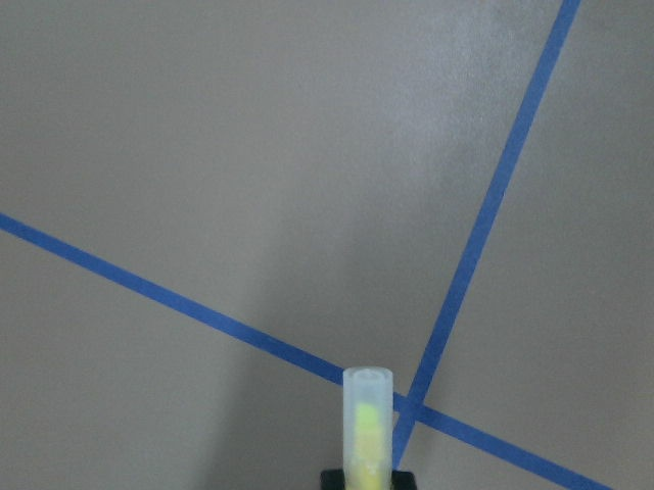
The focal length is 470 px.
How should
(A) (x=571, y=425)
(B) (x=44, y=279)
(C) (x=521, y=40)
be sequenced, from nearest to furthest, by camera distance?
1. (A) (x=571, y=425)
2. (C) (x=521, y=40)
3. (B) (x=44, y=279)

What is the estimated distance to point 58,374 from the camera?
31.2cm

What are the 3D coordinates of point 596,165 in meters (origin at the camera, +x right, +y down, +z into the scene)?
(0.161, -0.046, 0.282)

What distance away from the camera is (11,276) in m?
0.324

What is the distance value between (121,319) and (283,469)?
0.142 metres

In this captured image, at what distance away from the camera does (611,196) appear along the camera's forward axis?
0.279 metres

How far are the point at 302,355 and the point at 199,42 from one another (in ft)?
0.733

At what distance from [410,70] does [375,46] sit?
1.13 inches

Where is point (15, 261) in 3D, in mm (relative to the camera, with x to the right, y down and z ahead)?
(-215, 13, 325)

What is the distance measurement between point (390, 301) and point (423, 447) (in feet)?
0.286

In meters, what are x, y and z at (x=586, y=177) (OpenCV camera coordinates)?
(0.155, -0.040, 0.282)

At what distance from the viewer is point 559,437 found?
0.880 feet

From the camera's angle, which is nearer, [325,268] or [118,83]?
[325,268]

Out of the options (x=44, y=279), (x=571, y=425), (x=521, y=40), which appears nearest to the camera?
(x=571, y=425)

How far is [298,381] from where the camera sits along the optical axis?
0.954 ft

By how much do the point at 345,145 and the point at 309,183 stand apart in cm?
3.4

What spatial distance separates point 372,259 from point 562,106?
149 mm

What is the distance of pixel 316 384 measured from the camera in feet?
0.949

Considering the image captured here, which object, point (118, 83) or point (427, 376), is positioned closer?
point (427, 376)

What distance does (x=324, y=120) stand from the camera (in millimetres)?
307

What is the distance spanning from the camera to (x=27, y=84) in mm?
340

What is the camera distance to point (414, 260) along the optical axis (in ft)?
0.951

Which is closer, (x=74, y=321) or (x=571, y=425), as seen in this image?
(x=571, y=425)
